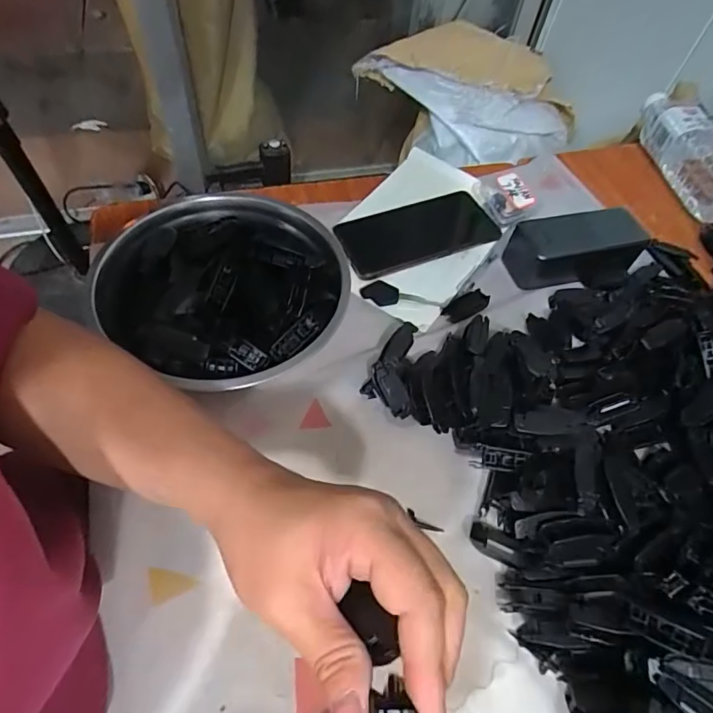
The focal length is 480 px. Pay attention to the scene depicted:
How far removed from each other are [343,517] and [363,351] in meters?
0.249

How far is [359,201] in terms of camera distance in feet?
1.715

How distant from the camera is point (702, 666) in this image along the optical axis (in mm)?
276

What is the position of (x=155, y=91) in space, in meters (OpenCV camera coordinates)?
(-0.486, -0.640, 1.152)

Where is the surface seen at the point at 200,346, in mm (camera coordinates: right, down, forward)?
(-116, -7, 358)

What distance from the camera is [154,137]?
1.269m

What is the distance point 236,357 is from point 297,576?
21.1cm

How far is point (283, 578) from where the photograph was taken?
18.0 centimetres

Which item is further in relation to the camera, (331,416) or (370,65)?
(370,65)

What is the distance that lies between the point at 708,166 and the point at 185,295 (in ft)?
1.912

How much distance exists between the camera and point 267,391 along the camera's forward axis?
0.394 meters

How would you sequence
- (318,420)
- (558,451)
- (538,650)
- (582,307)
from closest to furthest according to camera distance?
(538,650), (558,451), (318,420), (582,307)

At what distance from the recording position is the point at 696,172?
559mm

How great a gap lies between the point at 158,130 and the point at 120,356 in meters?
1.188

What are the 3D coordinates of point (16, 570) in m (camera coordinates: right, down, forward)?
(-0.135, 0.085, 0.190)

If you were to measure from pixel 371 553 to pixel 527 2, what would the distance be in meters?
1.242

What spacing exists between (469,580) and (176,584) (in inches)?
7.72

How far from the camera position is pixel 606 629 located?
301mm

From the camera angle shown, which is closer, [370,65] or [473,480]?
[473,480]

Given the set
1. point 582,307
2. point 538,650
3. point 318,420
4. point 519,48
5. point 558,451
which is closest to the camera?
point 538,650

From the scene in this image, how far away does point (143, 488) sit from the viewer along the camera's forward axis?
249 millimetres

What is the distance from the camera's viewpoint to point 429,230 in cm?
51.4

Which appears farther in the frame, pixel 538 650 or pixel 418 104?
pixel 418 104
